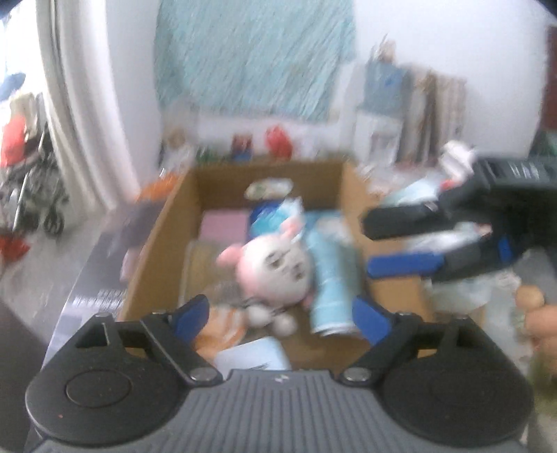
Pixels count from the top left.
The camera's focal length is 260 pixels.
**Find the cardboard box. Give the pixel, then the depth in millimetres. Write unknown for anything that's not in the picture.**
(x=156, y=244), 289 mm

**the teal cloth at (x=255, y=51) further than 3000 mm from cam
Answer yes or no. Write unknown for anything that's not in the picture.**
No.

